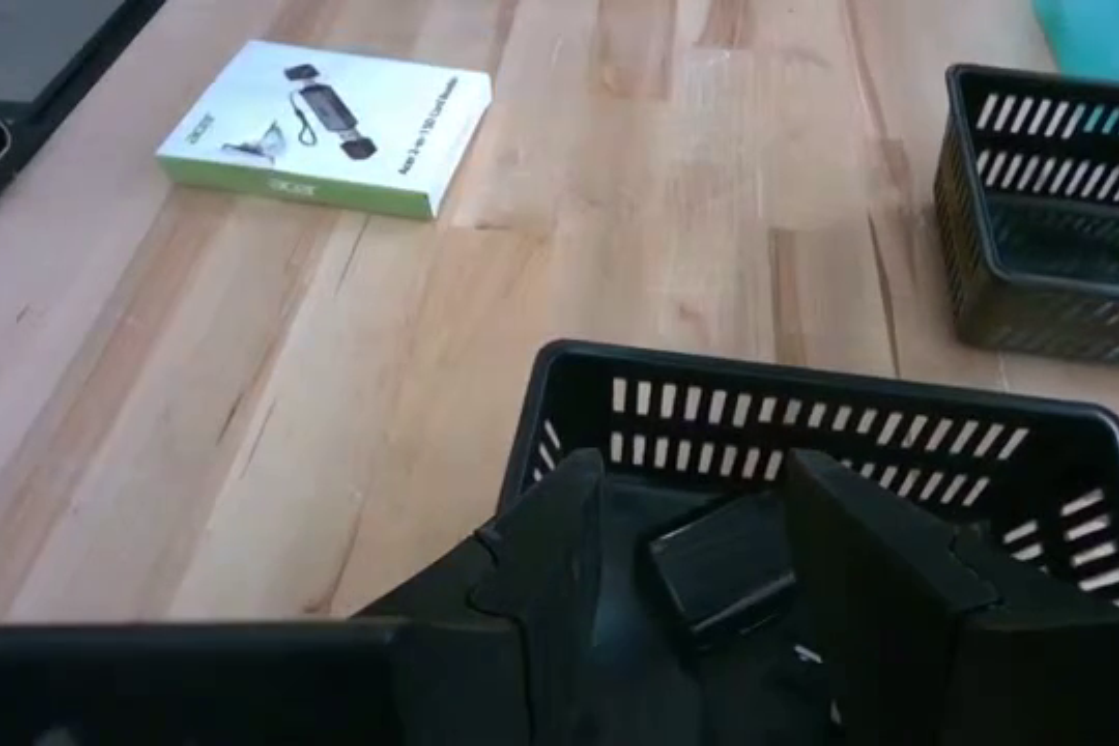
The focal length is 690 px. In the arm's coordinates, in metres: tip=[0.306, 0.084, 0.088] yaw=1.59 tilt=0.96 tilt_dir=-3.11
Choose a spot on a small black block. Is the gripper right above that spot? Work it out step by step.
Small black block: at (689, 591)
Spot straight below the gripper: (693, 612)
Gap right in the image ≈ -0.002 m
Gap up in the image ≈ 0.005 m
Image right, in the arm's axes = (cos(yaw), sin(yaw)) = (cos(1.59), sin(1.59)) = (-0.019, 1.000)
Image up, in the arm's axes = (-sin(yaw), cos(yaw)) = (-1.000, -0.019)
Move = gap right · image right + gap up · image up = -0.002 · (-0.019, 1.000) + 0.005 · (-1.000, -0.019) = (-0.005, -0.002) m
Goal = tip + move = (0.306, 0.084) + (-0.005, -0.002) = (0.301, 0.082) m
Distance to move = √((-0.005)² + (-0.002)²) = 0.005 m
Lined up (within 0.02 m)? 0.005 < 0.02, so yes
